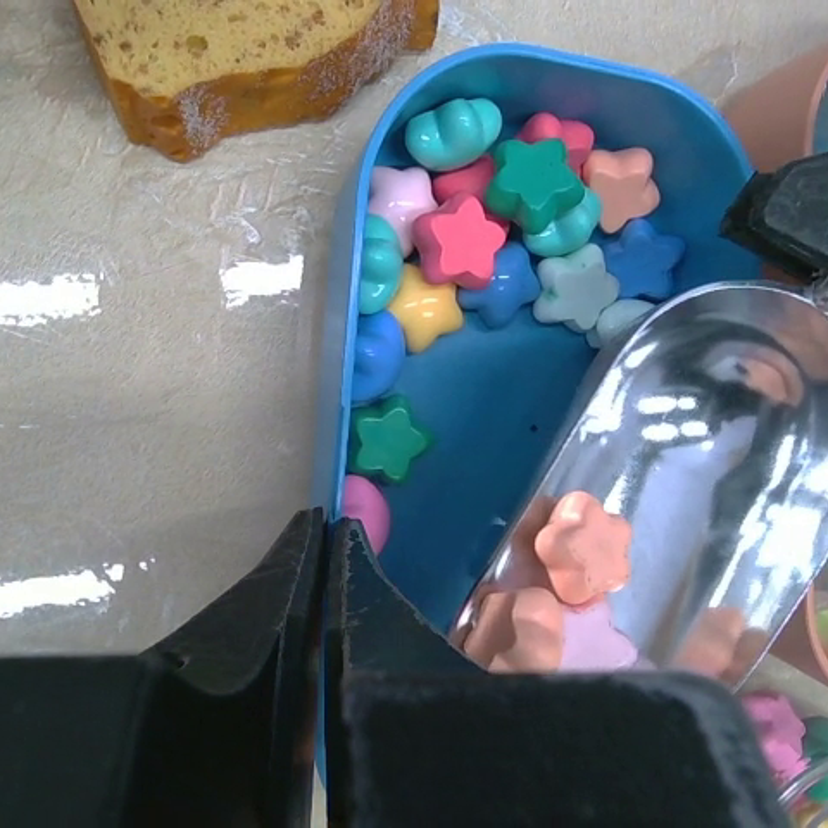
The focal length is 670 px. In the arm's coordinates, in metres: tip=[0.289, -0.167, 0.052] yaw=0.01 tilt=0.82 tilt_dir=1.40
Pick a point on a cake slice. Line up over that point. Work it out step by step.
Cake slice: pixel (195, 73)
Where the gripper would land: (308, 501)
Error right in the image ≈ -0.029 m
Error up in the image ≈ 0.102 m
Image right, in the arm's axes = (cos(yaw), sin(yaw)) = (cos(0.01), sin(0.01)) = (1.000, 0.010)
Image up, in the arm's axes = (-sin(yaw), cos(yaw)) = (-0.010, 1.000)
Move = error right · image right + error up · image up = -0.029 · (1.000, 0.010) + 0.102 · (-0.010, 1.000) = (-0.030, 0.102) m
Goal = tip + move = (0.289, -0.167) + (-0.030, 0.102) = (0.259, -0.065) m
Distance to move = √((-0.030)² + 0.102²) = 0.106 m
Lined up before the move (within 0.02 m)? 0.106 ≥ 0.02, so no
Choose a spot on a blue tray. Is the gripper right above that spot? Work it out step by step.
Blue tray: pixel (490, 392)
Where the gripper would land: (308, 501)
Error right in the image ≈ 0.050 m
Error up in the image ≈ 0.030 m
Image right, in the arm's axes = (cos(yaw), sin(yaw)) = (cos(0.01), sin(0.01)) = (1.000, 0.010)
Image up, in the arm's axes = (-sin(yaw), cos(yaw)) = (-0.010, 1.000)
Move = error right · image right + error up · image up = 0.050 · (1.000, 0.010) + 0.030 · (-0.010, 1.000) = (0.050, 0.030) m
Goal = tip + move = (0.289, -0.167) + (0.050, 0.030) = (0.339, -0.137) m
Distance to move = √(0.050² + 0.030²) = 0.058 m
Lined up (within 0.02 m)? 0.058 ≥ 0.02, so no
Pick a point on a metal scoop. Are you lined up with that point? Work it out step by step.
Metal scoop: pixel (725, 426)
Where the gripper would land: (308, 501)
Error right in the image ≈ 0.085 m
Error up in the image ≈ 0.023 m
Image right, in the arm's axes = (cos(yaw), sin(yaw)) = (cos(0.01), sin(0.01)) = (1.000, 0.010)
Image up, in the arm's axes = (-sin(yaw), cos(yaw)) = (-0.010, 1.000)
Move = error right · image right + error up · image up = 0.085 · (1.000, 0.010) + 0.023 · (-0.010, 1.000) = (0.085, 0.024) m
Goal = tip + move = (0.289, -0.167) + (0.085, 0.024) = (0.374, -0.143) m
Distance to move = √(0.085² + 0.024²) = 0.088 m
Lined up (within 0.02 m)? 0.088 ≥ 0.02, so no
